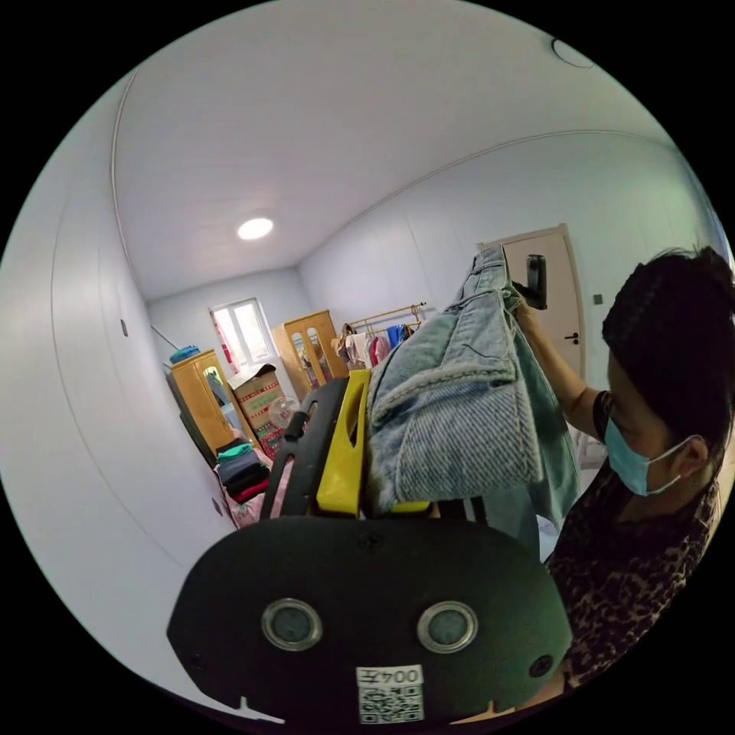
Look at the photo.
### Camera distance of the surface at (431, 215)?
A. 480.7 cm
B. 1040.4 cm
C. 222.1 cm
C. 222.1 cm

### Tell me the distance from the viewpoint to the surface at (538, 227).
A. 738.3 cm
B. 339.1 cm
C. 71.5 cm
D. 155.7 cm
D. 155.7 cm

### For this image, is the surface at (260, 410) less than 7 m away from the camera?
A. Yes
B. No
A. Yes

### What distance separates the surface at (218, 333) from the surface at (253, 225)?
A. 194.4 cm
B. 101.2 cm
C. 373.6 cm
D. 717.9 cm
A. 194.4 cm

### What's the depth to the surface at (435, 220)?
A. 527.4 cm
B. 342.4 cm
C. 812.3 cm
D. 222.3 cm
D. 222.3 cm

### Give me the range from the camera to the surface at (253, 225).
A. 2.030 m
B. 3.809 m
A. 2.030 m

